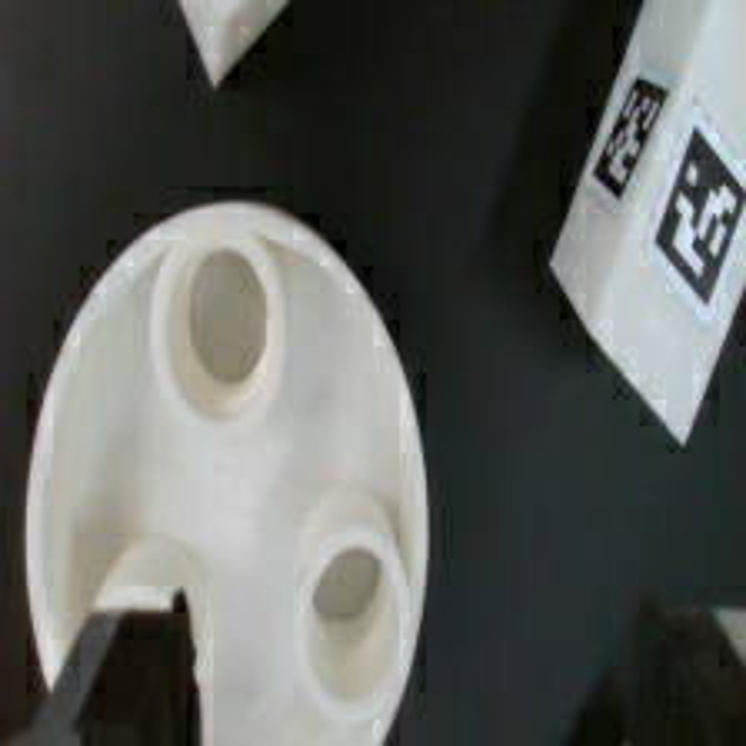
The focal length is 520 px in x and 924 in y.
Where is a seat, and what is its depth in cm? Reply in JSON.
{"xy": [218, 467], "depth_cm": 15.3}
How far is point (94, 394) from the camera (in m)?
0.142
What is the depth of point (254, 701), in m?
0.163
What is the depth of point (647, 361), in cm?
14.4
